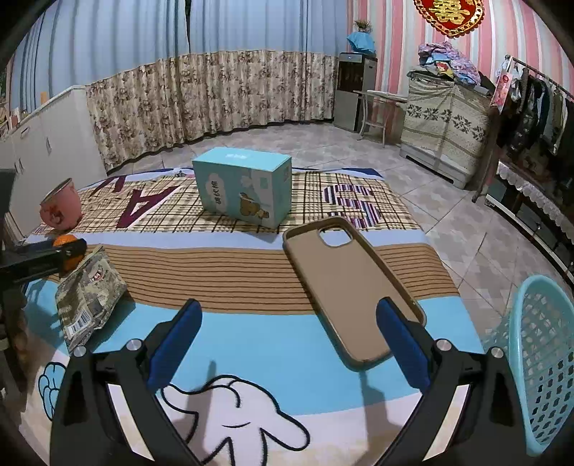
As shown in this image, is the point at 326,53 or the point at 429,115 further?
the point at 326,53

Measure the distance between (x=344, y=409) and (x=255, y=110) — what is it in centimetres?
263.4

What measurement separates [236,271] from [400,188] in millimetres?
1454

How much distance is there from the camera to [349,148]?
1909mm

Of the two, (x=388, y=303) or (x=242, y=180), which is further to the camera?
(x=242, y=180)

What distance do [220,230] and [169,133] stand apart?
2.178m

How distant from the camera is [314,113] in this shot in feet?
8.351

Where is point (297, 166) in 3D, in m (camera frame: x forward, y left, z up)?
(1.525, -0.070, 0.493)

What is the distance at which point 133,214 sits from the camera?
26.2 cm

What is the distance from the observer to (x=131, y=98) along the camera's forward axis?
137.0 centimetres

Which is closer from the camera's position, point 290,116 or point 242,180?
point 242,180

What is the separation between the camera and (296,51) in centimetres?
190.0

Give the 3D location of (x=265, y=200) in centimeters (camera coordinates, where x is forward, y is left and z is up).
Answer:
(22.2, 2.2, 3.5)

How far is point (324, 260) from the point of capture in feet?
0.666

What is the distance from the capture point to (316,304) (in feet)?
0.548

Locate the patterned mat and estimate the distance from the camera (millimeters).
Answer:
[233,272], 195 millimeters

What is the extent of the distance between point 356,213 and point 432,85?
1.928m

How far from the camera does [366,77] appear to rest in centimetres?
198.6
